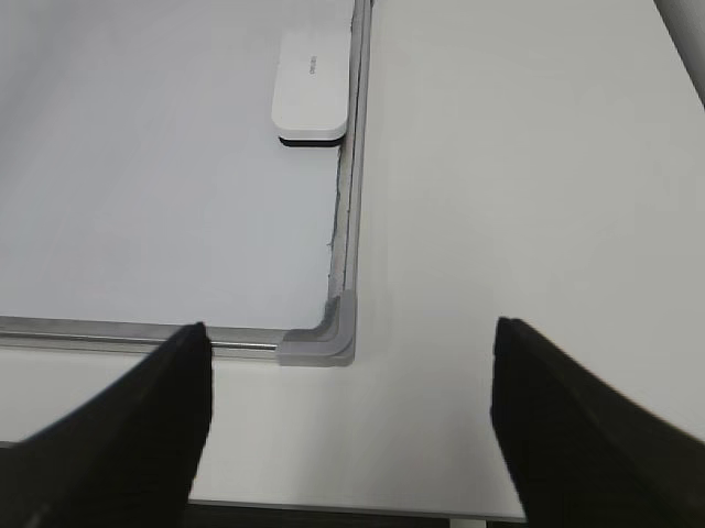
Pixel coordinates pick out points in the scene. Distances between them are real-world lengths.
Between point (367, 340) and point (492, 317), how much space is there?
8.9cm

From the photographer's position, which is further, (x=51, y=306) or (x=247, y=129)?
(x=247, y=129)

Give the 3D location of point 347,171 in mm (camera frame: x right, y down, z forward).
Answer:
(-6, -60, 439)

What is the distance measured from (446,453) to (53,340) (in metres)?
0.26

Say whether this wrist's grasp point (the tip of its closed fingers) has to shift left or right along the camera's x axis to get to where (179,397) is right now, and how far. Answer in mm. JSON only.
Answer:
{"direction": "left", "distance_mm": 31}

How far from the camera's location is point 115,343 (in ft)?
1.18

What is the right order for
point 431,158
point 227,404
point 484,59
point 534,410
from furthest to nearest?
point 484,59, point 431,158, point 227,404, point 534,410

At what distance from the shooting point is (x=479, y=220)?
420 mm

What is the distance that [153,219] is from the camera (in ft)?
1.37

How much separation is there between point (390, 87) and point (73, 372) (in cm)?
35.1

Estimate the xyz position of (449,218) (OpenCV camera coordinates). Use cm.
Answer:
(7.4, -2.0, 42.2)

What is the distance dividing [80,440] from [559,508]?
2.92 inches

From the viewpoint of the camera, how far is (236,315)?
369 millimetres

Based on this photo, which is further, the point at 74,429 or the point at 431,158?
the point at 431,158

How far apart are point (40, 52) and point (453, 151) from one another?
413 millimetres

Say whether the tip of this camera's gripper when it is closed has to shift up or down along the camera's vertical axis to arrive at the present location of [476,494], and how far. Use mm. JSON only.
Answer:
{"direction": "down", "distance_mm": 118}

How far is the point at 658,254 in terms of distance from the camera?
40.1 centimetres

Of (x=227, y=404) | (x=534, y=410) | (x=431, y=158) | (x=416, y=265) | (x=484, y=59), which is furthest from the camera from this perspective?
(x=484, y=59)

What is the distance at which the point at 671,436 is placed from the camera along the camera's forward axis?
0.08m

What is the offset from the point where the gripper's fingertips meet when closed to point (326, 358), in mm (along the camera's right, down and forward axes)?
(-17, 48, 227)

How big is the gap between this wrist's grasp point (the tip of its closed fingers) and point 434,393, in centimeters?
24.0

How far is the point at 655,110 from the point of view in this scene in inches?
19.11

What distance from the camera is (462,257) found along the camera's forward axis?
0.40 m

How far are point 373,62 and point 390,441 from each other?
358mm

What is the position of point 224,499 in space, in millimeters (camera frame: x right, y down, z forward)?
(-75, 147, 312)

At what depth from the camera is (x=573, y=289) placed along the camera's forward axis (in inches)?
15.16

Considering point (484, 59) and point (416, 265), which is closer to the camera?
point (416, 265)
